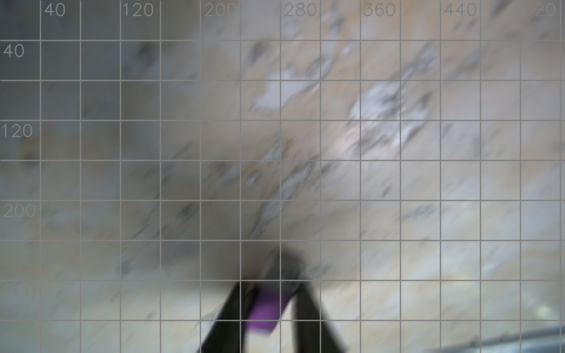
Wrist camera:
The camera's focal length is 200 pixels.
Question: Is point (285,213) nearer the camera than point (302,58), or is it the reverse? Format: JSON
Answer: {"estimate": "point (302,58)"}

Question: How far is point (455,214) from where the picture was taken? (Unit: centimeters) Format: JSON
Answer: {"estimate_cm": 7}

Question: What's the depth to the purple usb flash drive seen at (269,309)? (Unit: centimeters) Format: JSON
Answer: {"estimate_cm": 9}

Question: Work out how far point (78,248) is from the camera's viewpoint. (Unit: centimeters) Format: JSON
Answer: {"estimate_cm": 8}

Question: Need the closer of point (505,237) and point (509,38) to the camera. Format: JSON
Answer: {"estimate": "point (509,38)"}

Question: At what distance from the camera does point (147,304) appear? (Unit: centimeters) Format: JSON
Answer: {"estimate_cm": 10}

